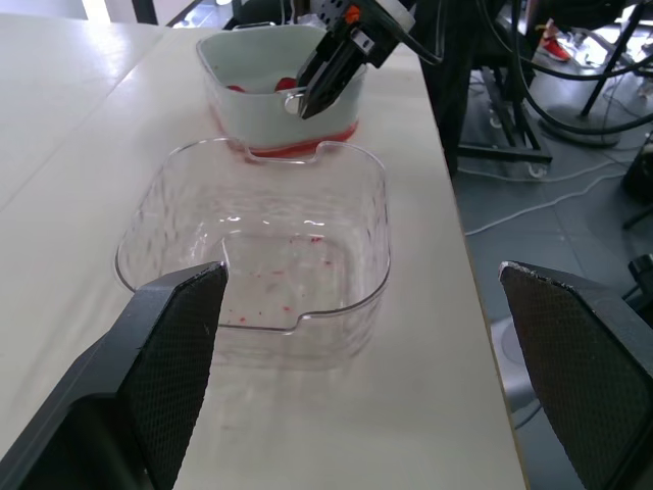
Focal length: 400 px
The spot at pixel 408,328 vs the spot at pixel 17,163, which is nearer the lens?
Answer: spot at pixel 408,328
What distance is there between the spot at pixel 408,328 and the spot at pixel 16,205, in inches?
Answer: 13.3
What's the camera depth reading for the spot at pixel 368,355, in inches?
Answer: 10.0
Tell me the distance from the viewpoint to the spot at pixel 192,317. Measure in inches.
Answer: 3.1
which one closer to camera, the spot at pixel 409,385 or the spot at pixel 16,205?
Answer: spot at pixel 409,385
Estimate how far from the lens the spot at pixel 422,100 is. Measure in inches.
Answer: 19.8
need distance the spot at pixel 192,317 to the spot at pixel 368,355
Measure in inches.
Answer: 7.6
